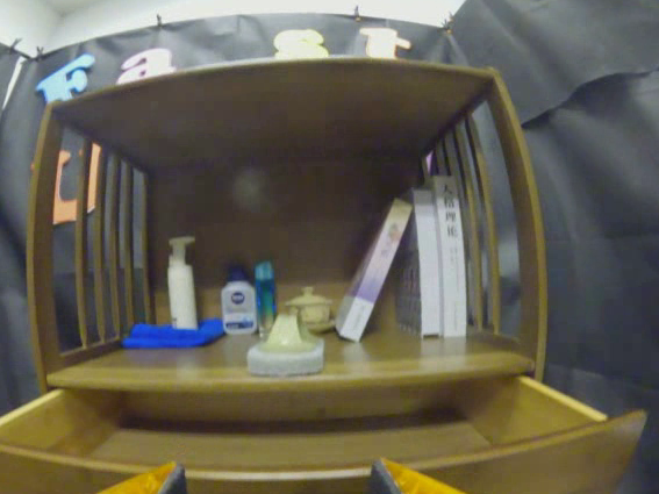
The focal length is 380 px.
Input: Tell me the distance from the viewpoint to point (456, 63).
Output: Roughly 51.7 in from the viewpoint.
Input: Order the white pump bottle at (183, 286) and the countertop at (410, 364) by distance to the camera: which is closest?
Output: The closer one is the countertop.
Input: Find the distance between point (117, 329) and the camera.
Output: Somewhere near 19.7 in.
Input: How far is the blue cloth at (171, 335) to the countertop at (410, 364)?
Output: Straight line: 14.0 in.
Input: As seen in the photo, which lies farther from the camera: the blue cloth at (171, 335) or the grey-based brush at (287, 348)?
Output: The blue cloth is further away.
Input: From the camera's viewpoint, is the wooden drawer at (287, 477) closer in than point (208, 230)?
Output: Yep
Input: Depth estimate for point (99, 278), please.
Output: It's about 18.1 in away.
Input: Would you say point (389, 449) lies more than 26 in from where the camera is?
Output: Nope
